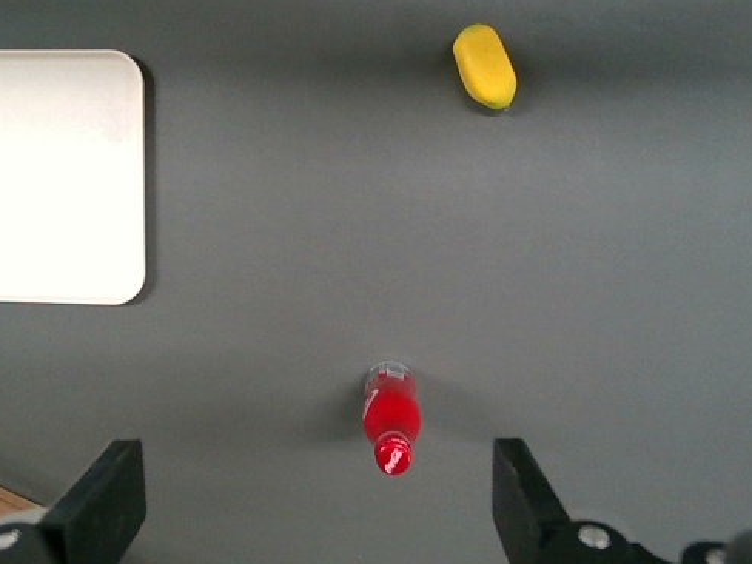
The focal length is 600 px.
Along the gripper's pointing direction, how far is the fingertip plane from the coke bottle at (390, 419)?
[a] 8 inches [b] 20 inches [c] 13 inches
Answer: c
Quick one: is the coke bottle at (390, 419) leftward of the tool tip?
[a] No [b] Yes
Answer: a
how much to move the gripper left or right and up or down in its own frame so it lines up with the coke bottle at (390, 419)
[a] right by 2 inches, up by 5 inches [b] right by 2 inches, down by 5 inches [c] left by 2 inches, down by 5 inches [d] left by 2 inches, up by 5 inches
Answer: b
